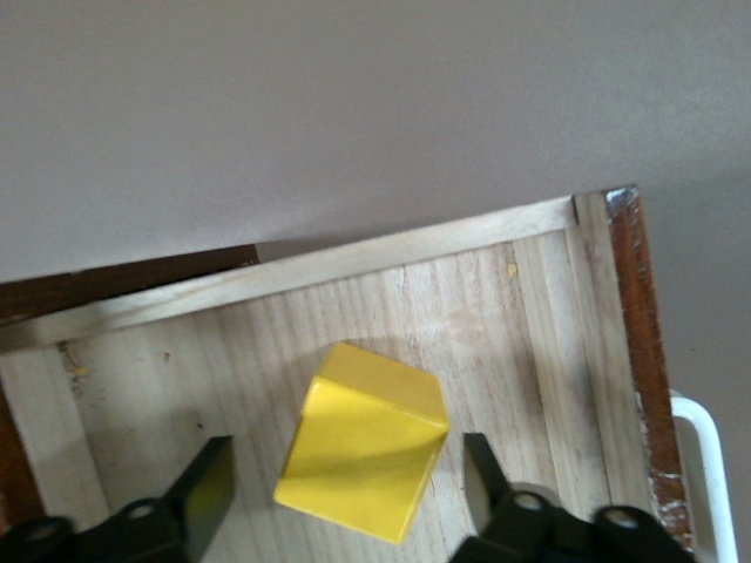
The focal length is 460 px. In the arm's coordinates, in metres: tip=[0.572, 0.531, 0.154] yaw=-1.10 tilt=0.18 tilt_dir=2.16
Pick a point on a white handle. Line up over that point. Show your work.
White handle: pixel (710, 470)
Where the gripper would land: (348, 448)
Gap right in the image ≈ 0.132 m
Gap up in the image ≈ -0.012 m
Image right, in the arm's axes = (cos(yaw), sin(yaw)) = (cos(-1.10), sin(-1.10)) = (0.454, -0.891)
Image up, in the arm's axes = (-sin(yaw), cos(yaw)) = (0.891, 0.454)
Move = gap right × image right + gap up × image up = 0.132 × (0.454, -0.891) + (-0.012) × (0.891, 0.454) = (0.049, -0.123) m
New position = tip + move = (0.572, 0.531) + (0.049, -0.123) = (0.621, 0.408) m
Length of the move = √(0.049² + (-0.123)²) = 0.132 m
Lined up to begin with (within 0.02 m)? 0.132 ≥ 0.02, so no
